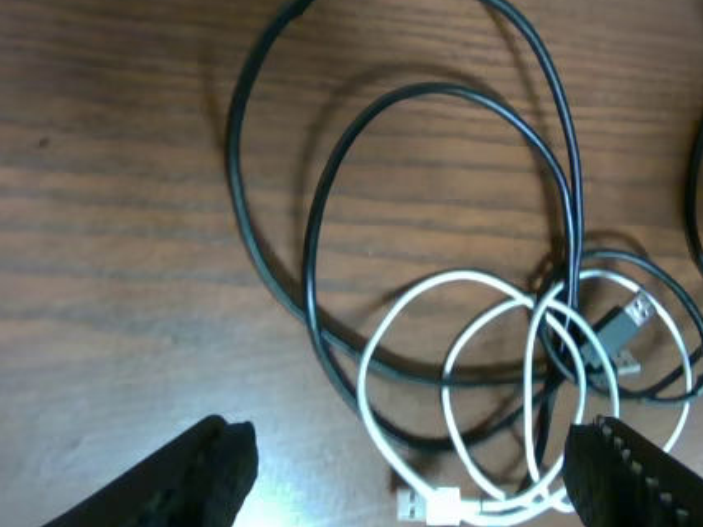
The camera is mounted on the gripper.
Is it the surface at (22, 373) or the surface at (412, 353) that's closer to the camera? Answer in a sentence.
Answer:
The surface at (22, 373) is closer to the camera.
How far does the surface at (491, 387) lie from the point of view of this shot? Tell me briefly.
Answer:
Looks like 236 mm.
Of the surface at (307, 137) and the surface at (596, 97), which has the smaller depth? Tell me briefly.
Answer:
The surface at (307, 137), it seems.
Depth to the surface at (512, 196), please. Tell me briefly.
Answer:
Somewhere near 233 mm.
